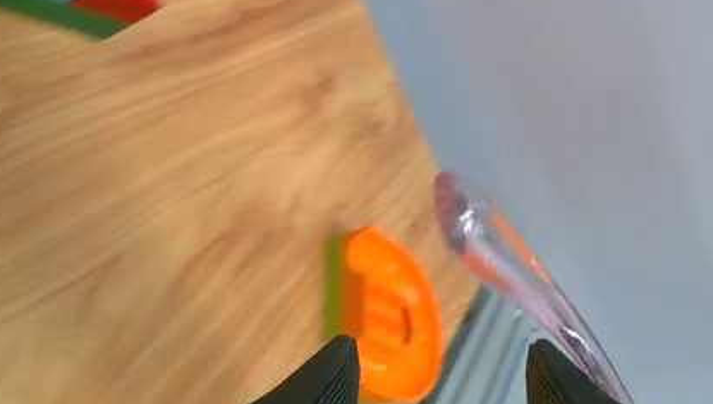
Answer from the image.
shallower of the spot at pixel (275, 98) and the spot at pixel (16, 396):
spot at pixel (16, 396)
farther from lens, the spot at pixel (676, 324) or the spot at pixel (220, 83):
spot at pixel (676, 324)
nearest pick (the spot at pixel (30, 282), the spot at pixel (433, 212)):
spot at pixel (30, 282)
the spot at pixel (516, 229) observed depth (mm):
648
